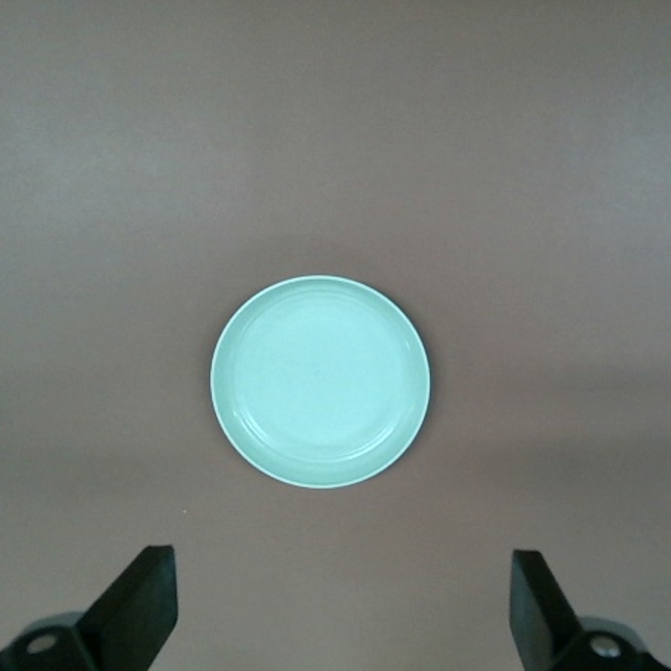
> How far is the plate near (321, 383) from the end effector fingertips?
0.378 m.
